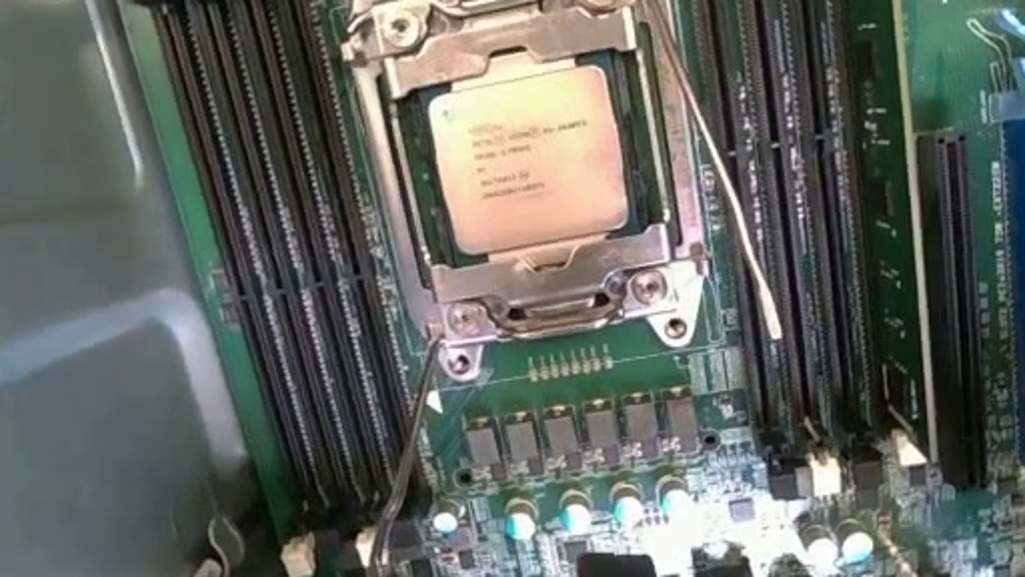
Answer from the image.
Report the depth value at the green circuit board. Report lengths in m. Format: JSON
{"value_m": 0.208}

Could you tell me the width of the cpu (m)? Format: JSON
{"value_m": 0.043}

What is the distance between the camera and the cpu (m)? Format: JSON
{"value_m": 0.185}

